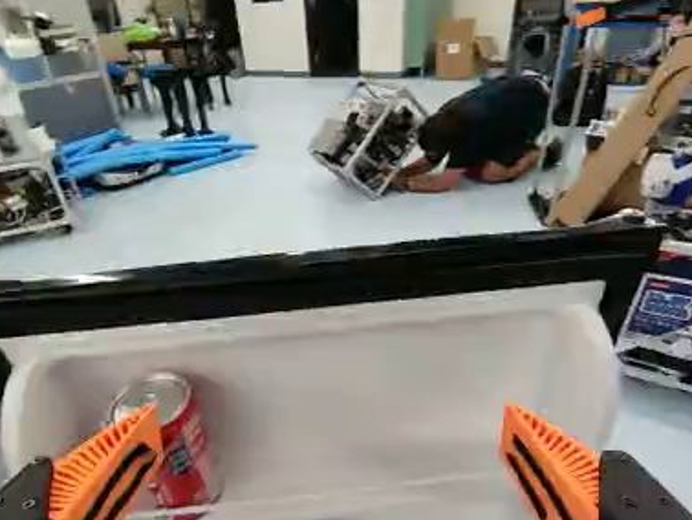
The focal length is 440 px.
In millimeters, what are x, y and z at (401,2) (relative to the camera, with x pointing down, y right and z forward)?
(-3284, 712, 6179)

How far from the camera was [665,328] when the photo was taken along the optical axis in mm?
1137

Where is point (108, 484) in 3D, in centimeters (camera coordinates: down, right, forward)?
(7.2, -7.7, 12.9)

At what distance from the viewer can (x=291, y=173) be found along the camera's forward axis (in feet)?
10.346

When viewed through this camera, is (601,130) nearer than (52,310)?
No

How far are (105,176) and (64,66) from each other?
929 mm

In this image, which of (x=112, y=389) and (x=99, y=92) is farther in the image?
(x=99, y=92)

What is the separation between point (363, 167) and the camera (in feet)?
8.595

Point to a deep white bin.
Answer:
(359,396)

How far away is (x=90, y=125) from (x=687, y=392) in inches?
155.78

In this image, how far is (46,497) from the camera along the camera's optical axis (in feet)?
0.368

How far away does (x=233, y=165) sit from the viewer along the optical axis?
3.391m

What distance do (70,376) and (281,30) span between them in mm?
7796

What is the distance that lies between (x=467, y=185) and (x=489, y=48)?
422.9 cm

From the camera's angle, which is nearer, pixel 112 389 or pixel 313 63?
pixel 112 389

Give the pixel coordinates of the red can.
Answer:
[189,478]

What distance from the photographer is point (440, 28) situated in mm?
5910

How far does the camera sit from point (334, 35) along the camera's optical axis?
685.4 cm

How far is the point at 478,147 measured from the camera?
2595mm
